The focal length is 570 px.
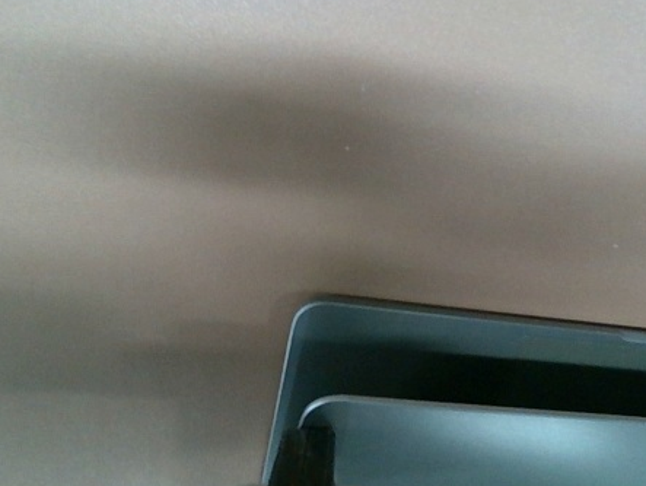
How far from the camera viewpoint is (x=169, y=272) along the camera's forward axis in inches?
7.25

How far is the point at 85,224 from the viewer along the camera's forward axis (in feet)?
0.573

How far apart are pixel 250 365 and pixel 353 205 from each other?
0.069 m

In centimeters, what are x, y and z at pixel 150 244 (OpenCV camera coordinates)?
(-5.4, 0.1, 18.0)

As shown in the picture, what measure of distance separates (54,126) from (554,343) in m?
0.184

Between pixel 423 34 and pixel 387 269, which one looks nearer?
pixel 423 34

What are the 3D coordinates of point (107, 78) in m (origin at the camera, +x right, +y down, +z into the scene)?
(-0.060, -0.046, 0.160)

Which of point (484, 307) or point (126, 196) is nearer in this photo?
point (126, 196)

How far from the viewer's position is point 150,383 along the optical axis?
0.199 metres

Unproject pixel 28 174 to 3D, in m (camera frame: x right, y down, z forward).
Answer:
(-0.086, -0.020, 0.167)

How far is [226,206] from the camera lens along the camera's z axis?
7.03 inches

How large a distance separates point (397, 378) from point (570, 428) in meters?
0.060

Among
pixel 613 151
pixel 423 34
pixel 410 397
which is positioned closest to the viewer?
pixel 423 34

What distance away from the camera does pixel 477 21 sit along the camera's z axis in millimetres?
167

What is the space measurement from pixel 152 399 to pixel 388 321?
0.088 meters

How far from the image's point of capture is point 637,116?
0.607 feet

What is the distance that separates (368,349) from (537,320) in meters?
0.066

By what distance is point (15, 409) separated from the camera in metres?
0.196

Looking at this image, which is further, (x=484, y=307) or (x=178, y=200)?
(x=484, y=307)

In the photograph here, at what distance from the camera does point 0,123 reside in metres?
0.161

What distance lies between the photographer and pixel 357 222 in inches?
7.33

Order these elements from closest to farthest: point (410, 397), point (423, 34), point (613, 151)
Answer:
point (423, 34) → point (613, 151) → point (410, 397)

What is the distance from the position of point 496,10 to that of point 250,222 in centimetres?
9.9
